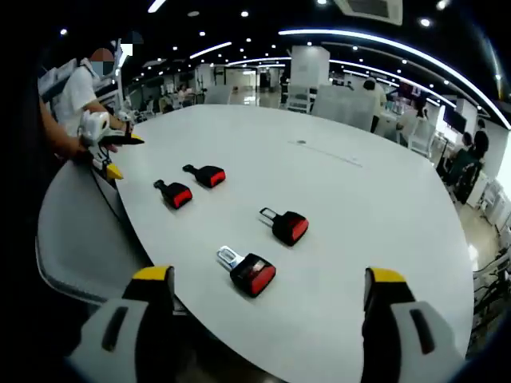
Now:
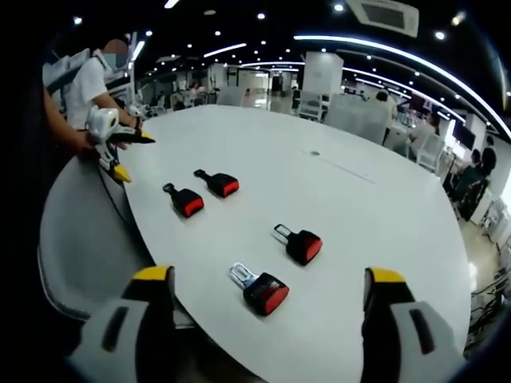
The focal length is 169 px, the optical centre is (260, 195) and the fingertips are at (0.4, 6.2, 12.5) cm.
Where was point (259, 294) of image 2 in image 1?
[245, 274]
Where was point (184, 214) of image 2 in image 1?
[174, 205]
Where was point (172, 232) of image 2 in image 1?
[163, 224]
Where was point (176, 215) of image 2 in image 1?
[166, 208]
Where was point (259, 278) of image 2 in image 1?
[245, 259]
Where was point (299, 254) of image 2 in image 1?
[284, 235]
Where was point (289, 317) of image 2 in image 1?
[278, 298]
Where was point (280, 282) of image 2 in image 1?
[266, 262]
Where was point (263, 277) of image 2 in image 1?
[249, 257]
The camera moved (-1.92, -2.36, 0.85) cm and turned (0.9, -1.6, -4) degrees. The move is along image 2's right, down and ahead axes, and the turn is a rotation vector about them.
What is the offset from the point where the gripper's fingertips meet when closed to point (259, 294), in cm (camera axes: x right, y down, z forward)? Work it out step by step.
Same point in image 1: (245, 274)
Lens distortion: too large to triangulate
Estimated depth ≈ 18.6 cm
Right of the camera ≈ -0.2 cm
Down from the camera ≈ 12.4 cm
From the fingertips = (right, down, depth) - fingertips = (-0.2, 12.4, 18.6) - (0.4, 6.2, 12.5) = (-0.6, 6.2, 6.1) cm
Between the fingers? no
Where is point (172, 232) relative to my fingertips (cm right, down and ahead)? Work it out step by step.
Same point in image 1: (163, 224)
Lens distortion: too large to triangulate
Estimated depth ≈ 28.7 cm
Right of the camera ≈ -16.8 cm
Down from the camera ≈ 7.1 cm
From the fingertips = (right, down, depth) - fingertips = (-16.8, 7.1, 28.7) - (0.4, 6.2, 12.5) = (-17.2, 0.9, 16.2) cm
Between the fingers? no
